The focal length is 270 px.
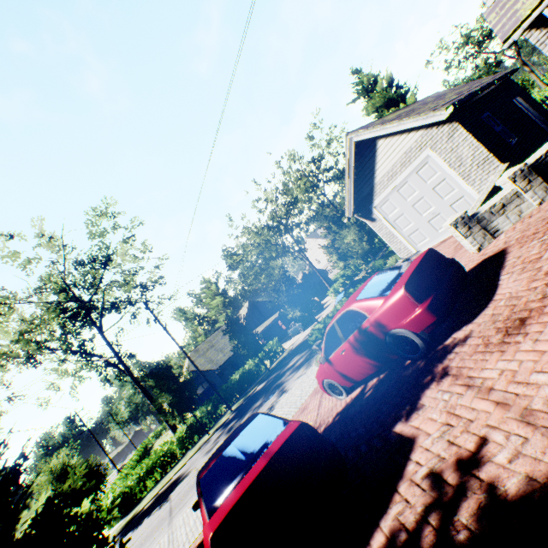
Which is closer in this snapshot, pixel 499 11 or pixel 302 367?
pixel 499 11

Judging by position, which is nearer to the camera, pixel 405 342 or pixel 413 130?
pixel 405 342

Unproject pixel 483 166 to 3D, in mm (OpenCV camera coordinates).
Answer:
(7157, -3674, 9367)

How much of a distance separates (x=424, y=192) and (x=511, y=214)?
5652mm

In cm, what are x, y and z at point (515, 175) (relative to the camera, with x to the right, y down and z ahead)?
(508, -208, 575)

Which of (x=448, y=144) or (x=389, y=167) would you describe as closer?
(x=448, y=144)

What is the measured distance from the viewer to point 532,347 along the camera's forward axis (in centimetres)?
291

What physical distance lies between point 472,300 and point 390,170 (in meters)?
8.27

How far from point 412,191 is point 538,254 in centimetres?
804

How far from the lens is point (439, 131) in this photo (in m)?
9.67

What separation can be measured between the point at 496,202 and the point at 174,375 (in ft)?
74.4

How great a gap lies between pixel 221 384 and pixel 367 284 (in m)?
32.6

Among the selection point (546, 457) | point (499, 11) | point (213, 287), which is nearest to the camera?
point (546, 457)

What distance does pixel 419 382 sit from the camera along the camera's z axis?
432cm

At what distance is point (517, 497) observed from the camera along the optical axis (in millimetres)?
2000

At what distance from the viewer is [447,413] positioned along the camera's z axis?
3.28 m

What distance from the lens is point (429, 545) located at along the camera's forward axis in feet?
7.35

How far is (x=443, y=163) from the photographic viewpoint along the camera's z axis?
1010 cm

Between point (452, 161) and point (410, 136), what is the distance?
69.8 inches

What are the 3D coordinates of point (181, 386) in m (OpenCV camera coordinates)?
(-7.28, 8.90, 21.66)

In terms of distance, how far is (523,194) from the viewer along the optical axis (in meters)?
5.77

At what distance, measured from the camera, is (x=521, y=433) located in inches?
92.0

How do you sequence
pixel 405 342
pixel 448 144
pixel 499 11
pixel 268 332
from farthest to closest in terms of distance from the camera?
pixel 268 332
pixel 448 144
pixel 499 11
pixel 405 342
